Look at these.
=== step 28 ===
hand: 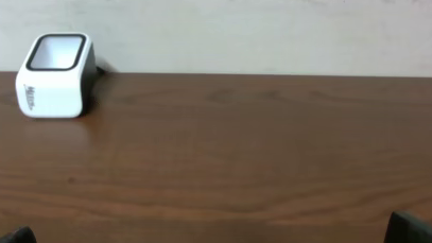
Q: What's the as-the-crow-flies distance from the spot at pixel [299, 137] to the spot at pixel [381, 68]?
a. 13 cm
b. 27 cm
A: b
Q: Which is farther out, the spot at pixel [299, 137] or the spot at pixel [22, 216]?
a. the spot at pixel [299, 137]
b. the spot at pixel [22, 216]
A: a
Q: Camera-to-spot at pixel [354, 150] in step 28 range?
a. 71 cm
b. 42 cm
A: b
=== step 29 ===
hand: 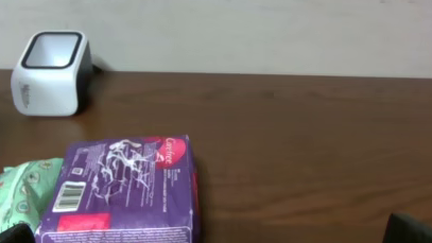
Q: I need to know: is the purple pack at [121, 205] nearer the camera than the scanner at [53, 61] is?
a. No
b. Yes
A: b
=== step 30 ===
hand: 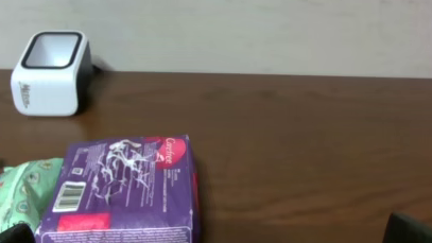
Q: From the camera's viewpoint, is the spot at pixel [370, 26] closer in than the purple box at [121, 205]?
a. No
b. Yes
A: a
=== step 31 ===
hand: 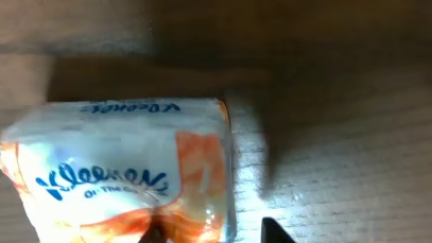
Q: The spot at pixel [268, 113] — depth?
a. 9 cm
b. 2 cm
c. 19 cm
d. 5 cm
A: a
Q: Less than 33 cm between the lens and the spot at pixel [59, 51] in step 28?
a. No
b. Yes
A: a
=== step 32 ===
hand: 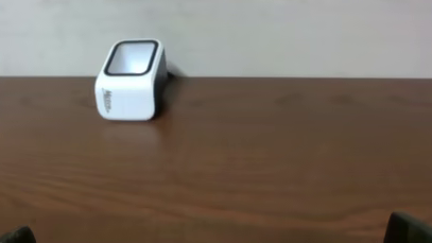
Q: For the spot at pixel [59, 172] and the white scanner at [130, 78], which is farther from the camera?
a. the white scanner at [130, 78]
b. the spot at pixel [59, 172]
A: a
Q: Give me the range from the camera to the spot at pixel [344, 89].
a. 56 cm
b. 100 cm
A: a
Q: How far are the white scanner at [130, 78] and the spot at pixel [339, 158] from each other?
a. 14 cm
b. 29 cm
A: b
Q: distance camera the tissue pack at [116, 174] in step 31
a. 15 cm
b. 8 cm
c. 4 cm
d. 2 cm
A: b
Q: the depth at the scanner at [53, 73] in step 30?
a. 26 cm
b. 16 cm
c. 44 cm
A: c
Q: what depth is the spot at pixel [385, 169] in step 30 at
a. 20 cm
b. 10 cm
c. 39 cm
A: c
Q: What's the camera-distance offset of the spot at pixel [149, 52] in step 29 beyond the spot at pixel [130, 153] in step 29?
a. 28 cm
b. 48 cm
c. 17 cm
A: a
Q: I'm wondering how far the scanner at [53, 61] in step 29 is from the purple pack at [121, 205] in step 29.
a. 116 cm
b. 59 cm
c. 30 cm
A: c
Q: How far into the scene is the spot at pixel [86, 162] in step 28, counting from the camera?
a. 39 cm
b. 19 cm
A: a
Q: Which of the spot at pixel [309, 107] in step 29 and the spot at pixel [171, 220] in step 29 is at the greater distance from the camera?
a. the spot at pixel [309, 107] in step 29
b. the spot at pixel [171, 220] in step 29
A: a
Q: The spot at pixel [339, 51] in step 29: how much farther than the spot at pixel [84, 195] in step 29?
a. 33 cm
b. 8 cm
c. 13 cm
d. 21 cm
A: a
